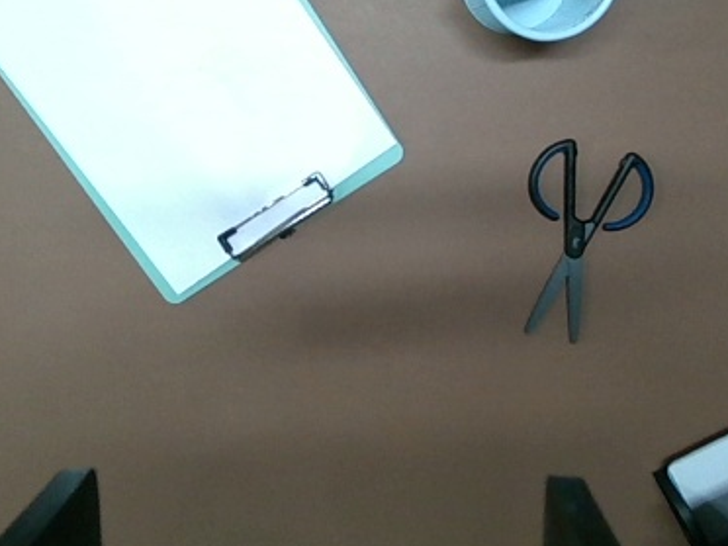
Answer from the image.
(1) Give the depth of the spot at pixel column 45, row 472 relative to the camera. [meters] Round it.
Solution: 0.65 metres
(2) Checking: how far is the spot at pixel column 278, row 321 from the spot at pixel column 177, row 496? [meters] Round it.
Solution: 0.18 metres
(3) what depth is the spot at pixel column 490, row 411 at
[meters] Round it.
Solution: 0.64 metres
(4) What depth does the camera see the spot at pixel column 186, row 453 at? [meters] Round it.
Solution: 0.65 metres
